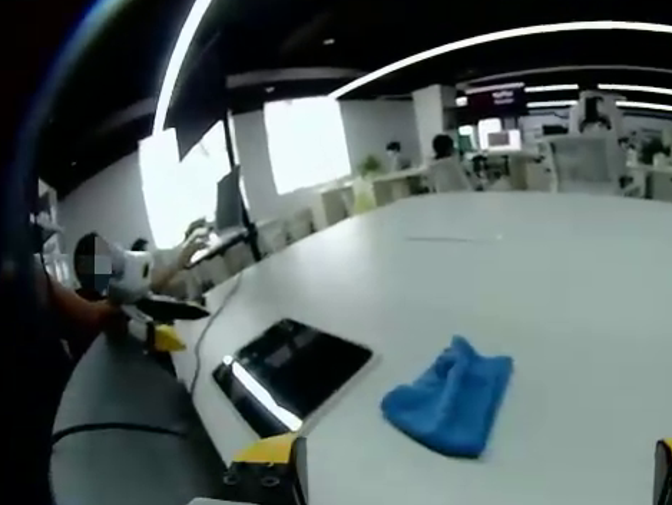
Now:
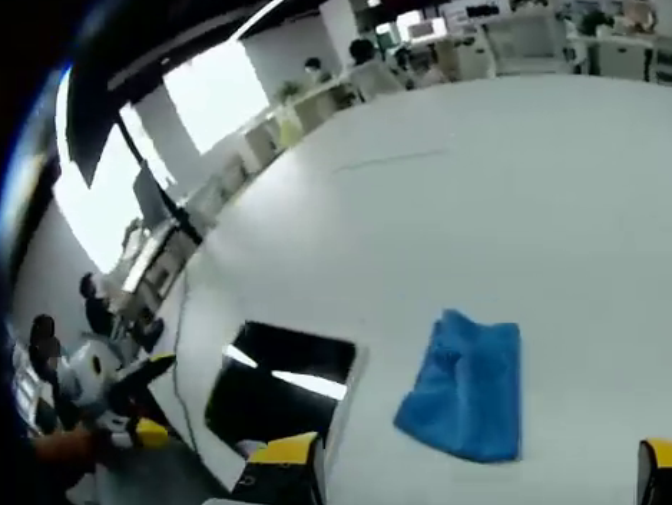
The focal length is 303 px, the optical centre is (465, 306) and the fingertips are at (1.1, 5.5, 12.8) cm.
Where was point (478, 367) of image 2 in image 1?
[466, 379]
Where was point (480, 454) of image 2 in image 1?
[444, 442]
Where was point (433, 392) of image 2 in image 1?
[421, 390]
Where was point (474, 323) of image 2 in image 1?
[477, 352]
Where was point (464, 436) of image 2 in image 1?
[435, 423]
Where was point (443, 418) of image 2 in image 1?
[422, 408]
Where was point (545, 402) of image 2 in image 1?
[519, 419]
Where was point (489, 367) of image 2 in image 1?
[474, 380]
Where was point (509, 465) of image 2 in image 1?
[468, 460]
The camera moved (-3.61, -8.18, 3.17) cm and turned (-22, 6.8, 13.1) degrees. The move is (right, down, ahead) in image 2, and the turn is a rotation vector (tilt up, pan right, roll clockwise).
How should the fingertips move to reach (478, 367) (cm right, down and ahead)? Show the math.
In image 1: (466, 379)
Lens distortion: small
Without the rotation = (466, 379) rotated by (22, -6.8, -13.1) degrees = (433, 264)
Parallax in y = 264 - 367 = -103 px
Pixels from centre = 264 - 306 = -42 px
Depth = (focal length * move down - pixels from centre * move ahead) / parallax = (303 * (-8.18) - (-42) * 3.17) / (-103) = (-2478.54 - (-133.14)) / (-103) = -2345.4 / (-103) = 22.8 cm
Right of the camera = (x - centre x) * depth / focal length = (478 - 465) * 22.8 / 303 = 1.0 cm
Down from the camera = (y - centre y) * depth / focal length = (367 - 306) * 22.8 / 303 = 4.6 cm
From the fingertips = (right, down, depth) - fingertips = (1.0, 4.6, 22.8) - (1.1, 5.5, 12.8) = (-0.1, -0.9, 10.0) cm
Would closing now pinch that exact spot? no
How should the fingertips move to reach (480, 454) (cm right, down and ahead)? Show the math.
In image 1: (444, 442)
Lens distortion: small
Without the rotation = (444, 442) rotated by (22, -6.8, -13.1) degrees = (427, 324)
Parallax in y = 324 - 454 = -130 px
Pixels from centre = 324 - 306 = 18 px
Depth = (focal length * move down - pixels from centre * move ahead) / parallax = (303 * (-8.18) - 18 * 3.17) / (-130) = (-2478.54 - 57.06) / (-130) = -2535.6 / (-130) = 19.5 cm
Right of the camera ≈ 1.1 cm
Down from the camera ≈ 10.4 cm
From the fingertips = (right, down, depth) - fingertips = (1.1, 10.4, 19.5) - (1.1, 5.5, 12.8) = (0.0, 4.9, 6.7) cm
Would closing now pinch that exact spot? no
